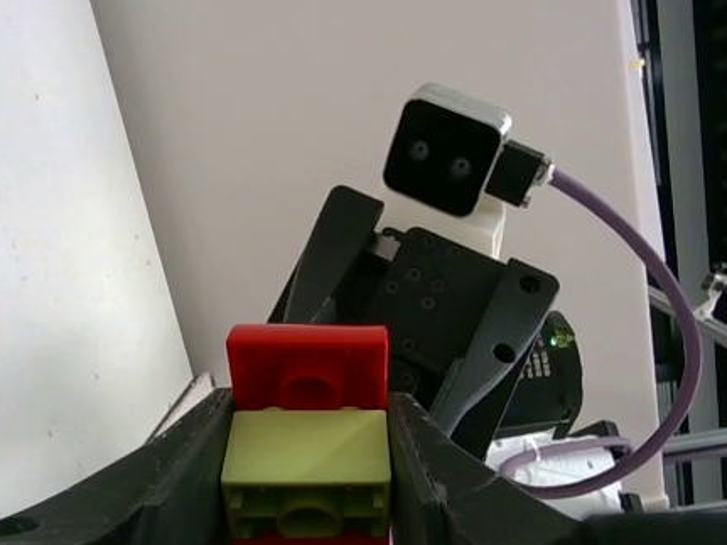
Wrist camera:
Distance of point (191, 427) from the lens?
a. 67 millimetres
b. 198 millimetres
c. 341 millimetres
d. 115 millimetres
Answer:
d.
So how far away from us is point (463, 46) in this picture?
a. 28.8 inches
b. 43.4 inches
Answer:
a.
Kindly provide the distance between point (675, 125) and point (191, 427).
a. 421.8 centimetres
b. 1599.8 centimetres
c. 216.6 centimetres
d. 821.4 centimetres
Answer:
a.
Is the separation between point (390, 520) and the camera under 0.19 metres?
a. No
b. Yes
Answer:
b.
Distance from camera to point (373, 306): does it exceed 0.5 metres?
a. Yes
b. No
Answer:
b.
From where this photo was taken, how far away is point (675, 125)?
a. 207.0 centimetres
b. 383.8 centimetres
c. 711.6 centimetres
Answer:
b.
